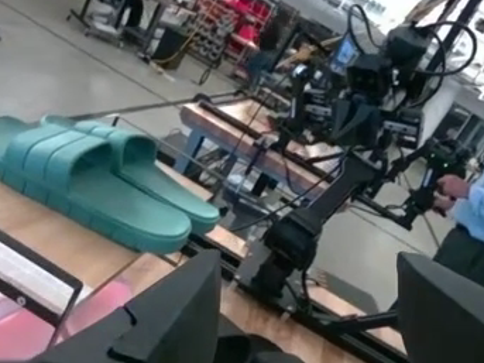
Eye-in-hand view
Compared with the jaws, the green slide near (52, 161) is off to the left.
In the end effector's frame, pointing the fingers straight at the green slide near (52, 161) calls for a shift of 23.9 cm to the left and 7.2 cm down.
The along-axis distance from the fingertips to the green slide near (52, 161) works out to 35.2 cm.
